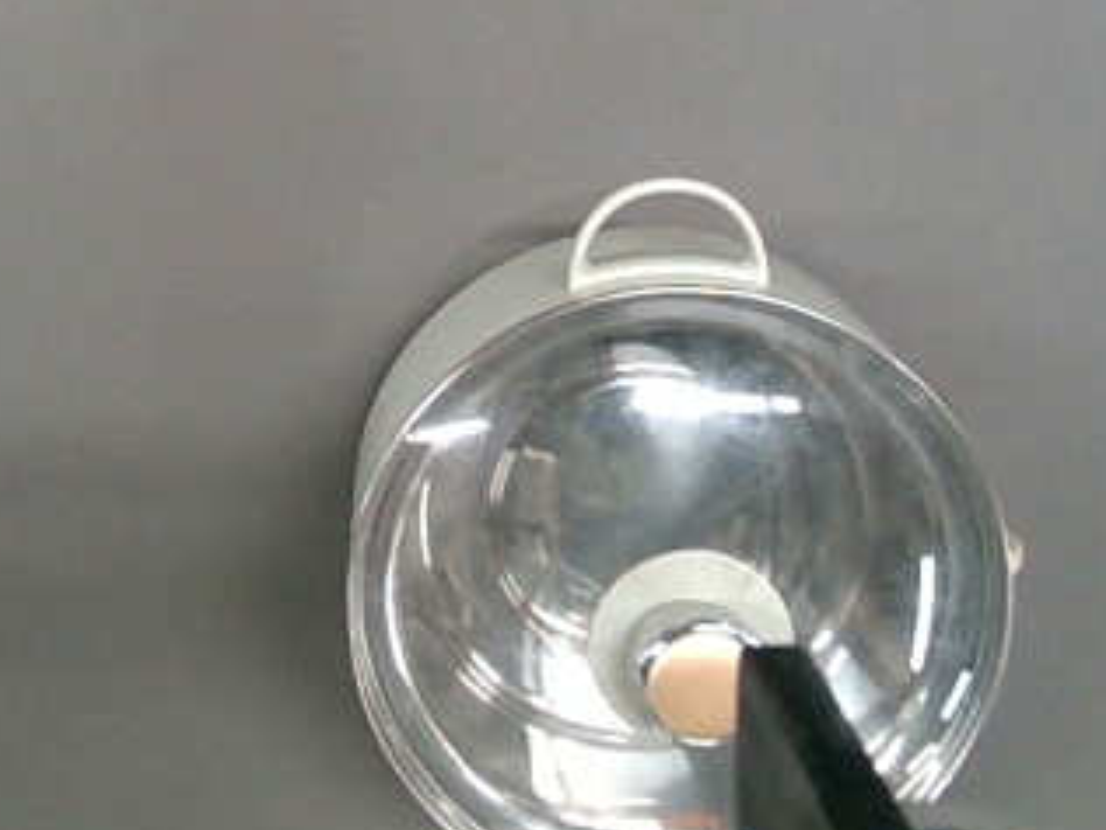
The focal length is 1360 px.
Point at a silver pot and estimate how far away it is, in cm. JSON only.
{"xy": [645, 457], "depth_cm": 58.7}
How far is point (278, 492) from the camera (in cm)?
62.6
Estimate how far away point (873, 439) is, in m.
0.524
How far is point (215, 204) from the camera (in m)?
0.609
